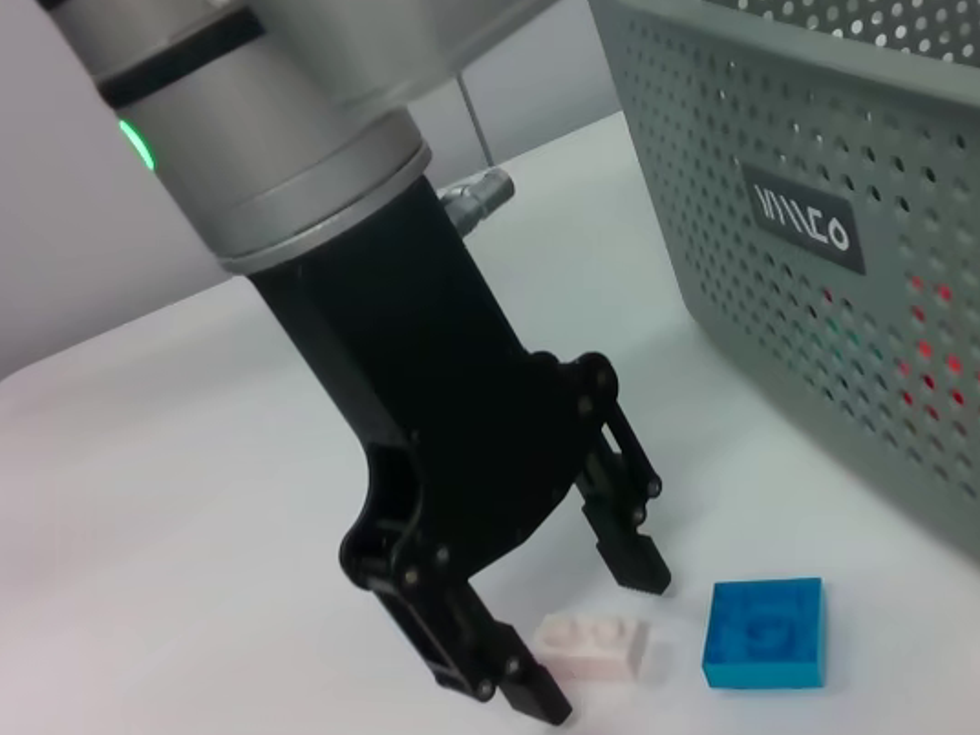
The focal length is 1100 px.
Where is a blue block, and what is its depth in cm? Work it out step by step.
Pixel: (768, 626)
Opposite edges: (708, 633), (825, 633)
Size in pixels = 825 - 708 = 117 px
Real size ≈ 3.2 cm
Depth = focal length × real size / size in pixels = 1100 × 3.2 / 117 = 30.1 cm
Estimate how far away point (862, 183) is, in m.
0.26
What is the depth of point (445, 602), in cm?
26.5
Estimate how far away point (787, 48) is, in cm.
25.2
